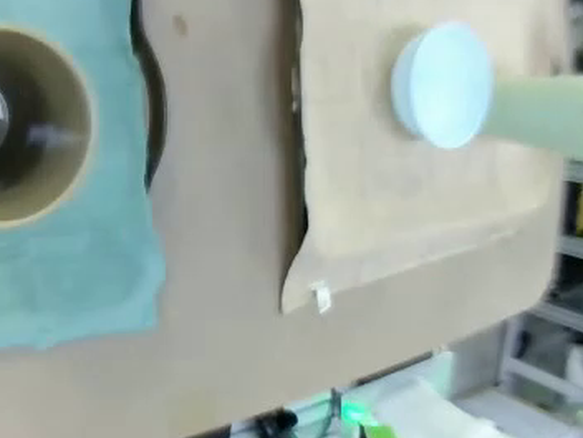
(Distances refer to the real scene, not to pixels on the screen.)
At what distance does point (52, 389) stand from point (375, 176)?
349 mm

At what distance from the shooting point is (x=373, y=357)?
0.658m

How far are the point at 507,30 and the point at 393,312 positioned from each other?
14.08 inches

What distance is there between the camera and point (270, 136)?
0.516 meters

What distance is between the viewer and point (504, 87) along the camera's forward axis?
1.950ft

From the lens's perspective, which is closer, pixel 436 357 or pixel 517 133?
pixel 517 133

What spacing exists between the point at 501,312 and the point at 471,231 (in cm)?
17.7

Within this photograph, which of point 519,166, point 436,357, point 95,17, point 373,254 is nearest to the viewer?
point 95,17

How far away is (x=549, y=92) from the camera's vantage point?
0.548 meters

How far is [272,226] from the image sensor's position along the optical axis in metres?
0.537

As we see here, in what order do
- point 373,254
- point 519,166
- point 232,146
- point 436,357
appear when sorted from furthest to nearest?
point 436,357 > point 519,166 > point 373,254 > point 232,146

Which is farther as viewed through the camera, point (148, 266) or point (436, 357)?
point (436, 357)

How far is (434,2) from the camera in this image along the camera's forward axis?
0.588m

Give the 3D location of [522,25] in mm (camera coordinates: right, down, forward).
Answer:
(290, -235, 682)

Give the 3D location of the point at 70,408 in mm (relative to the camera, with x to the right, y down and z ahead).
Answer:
(-180, 158, 457)

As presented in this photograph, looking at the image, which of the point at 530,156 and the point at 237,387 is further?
the point at 530,156

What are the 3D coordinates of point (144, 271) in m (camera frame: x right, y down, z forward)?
(-0.109, 0.039, 0.438)

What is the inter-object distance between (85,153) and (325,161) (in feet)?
1.017

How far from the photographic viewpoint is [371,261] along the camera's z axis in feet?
2.001

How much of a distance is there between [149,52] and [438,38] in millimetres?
266

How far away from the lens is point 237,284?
21.07 inches

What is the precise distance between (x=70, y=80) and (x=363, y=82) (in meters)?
0.348

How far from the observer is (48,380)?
0.440 meters
